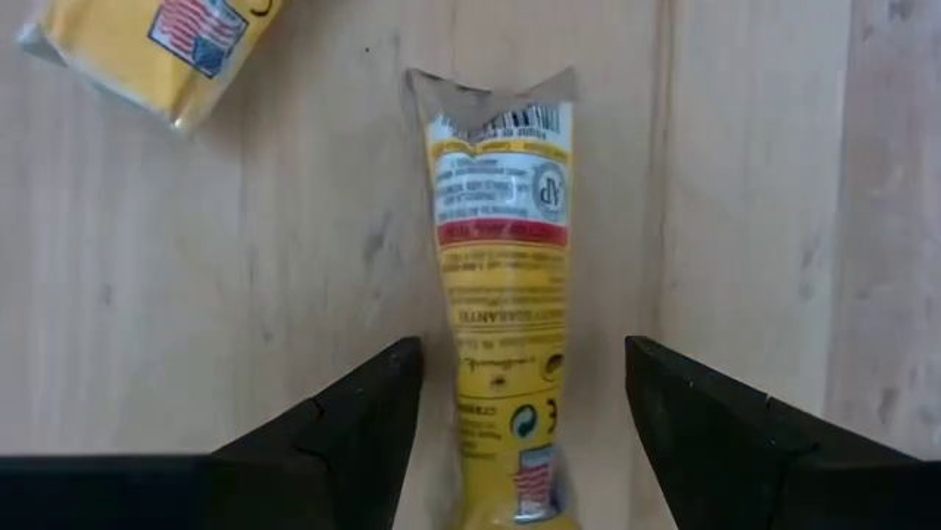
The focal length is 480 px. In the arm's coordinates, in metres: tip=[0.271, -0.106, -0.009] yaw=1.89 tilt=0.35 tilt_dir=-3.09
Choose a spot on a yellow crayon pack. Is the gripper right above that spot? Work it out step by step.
Yellow crayon pack: at (162, 50)
Where the gripper would land: (518, 354)
Error right in the image ≈ -0.068 m
Error up in the image ≈ 0.061 m
Image right, in the arm's axes = (cos(yaw), sin(yaw)) = (cos(1.89), sin(1.89)) = (-0.314, 0.949)
Image up, in the arm's axes = (-sin(yaw), cos(yaw)) = (-0.949, -0.314)
Move = error right × image right + error up × image up = -0.068 × (-0.314, 0.949) + 0.061 × (-0.949, -0.314) = (-0.037, -0.084) m
Goal = tip + move = (0.271, -0.106) + (-0.037, -0.084) = (0.234, -0.190) m
Distance to move = √((-0.037)² + (-0.084)²) = 0.092 m
Lined up (within 0.02 m)? 0.092 ≥ 0.02, so no
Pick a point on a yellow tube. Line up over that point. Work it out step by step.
Yellow tube: at (497, 134)
Where the gripper would land: (518, 354)
Error right in the image ≈ -0.007 m
Error up in the image ≈ 0.046 m
Image right, in the arm's axes = (cos(yaw), sin(yaw)) = (cos(1.89), sin(1.89)) = (-0.314, 0.949)
Image up, in the arm's axes = (-sin(yaw), cos(yaw)) = (-0.949, -0.314)
Move = error right × image right + error up × image up = -0.007 × (-0.314, 0.949) + 0.046 × (-0.949, -0.314) = (-0.041, -0.021) m
Goal = tip + move = (0.271, -0.106) + (-0.041, -0.021) = (0.230, -0.127) m
Distance to move = √((-0.041)² + (-0.021)²) = 0.046 m
Lined up before moving (within 0.02 m)? 0.046 ≥ 0.02, so no
